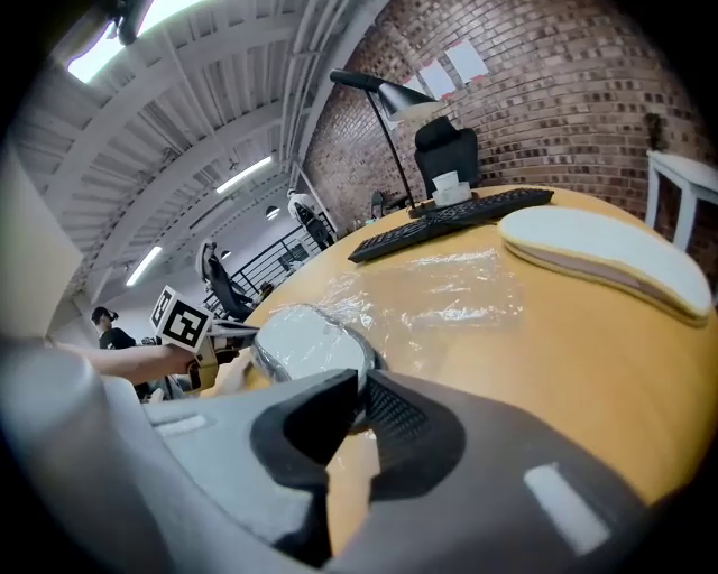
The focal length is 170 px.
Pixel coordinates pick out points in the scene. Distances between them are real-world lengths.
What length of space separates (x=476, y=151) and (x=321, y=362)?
1.301m

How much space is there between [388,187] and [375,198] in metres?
0.299

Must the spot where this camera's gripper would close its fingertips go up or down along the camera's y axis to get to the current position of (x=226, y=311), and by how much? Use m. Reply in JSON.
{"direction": "down", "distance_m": 0.178}

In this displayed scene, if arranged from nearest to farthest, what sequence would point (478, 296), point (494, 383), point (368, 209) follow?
point (494, 383) < point (478, 296) < point (368, 209)

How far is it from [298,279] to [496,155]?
1.588 metres

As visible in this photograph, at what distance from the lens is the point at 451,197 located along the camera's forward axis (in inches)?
15.44

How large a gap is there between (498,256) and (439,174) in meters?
1.216

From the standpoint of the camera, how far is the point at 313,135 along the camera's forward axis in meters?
2.526

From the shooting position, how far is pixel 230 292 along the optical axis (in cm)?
129.9

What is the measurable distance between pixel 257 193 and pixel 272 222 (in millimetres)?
923

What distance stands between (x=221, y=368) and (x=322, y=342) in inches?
14.57

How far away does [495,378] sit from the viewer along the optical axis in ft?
0.304

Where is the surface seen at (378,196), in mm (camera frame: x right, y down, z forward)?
(258, -1287, 2250)

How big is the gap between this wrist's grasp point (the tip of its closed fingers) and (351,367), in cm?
4.0

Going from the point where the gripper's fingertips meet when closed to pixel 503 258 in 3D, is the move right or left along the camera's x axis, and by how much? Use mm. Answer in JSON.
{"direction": "right", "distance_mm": 187}

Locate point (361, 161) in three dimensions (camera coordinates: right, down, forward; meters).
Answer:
(0.017, -1.832, 2.160)

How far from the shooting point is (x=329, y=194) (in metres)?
3.728

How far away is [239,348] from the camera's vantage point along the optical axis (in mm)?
260

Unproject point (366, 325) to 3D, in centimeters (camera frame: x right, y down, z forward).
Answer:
(0.7, 5.0, 21.1)

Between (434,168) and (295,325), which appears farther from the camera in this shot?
(434,168)

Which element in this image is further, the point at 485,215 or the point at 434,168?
the point at 434,168

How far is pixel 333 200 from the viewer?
3.754m

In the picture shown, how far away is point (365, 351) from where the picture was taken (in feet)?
0.493

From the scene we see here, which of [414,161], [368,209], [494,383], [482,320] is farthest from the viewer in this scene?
[368,209]

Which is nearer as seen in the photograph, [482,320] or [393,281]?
[482,320]

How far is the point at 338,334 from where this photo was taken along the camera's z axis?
7.35 inches

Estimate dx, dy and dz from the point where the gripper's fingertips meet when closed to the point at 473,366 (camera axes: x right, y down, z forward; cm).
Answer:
(9.4, 0.8, 0.2)
